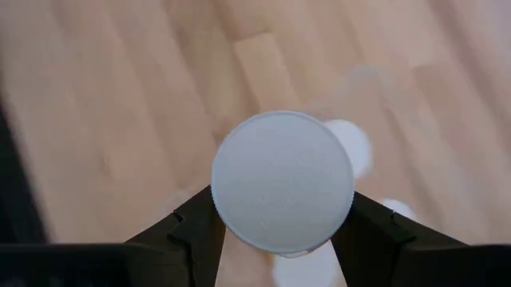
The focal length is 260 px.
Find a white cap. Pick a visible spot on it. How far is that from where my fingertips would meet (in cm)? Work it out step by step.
Where the fingertips would meet: pixel (279, 188), depth: about 10.9 cm
White cap: pixel (283, 184), depth: about 8.2 cm
Forward = object depth - fingertip depth = 8.2 - 10.9 = -2.7 cm
Right of the fingertips: about -0.1 cm
Down from the fingertips: about -0.6 cm
Distance = sqrt(forward^2 + right^2 + down^2) = sqrt((-2.7)^2 + (-0.1)^2 + (-0.6)^2) = 2.8 cm
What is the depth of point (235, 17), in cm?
26.2
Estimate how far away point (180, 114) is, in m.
0.238
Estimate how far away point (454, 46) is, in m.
0.318
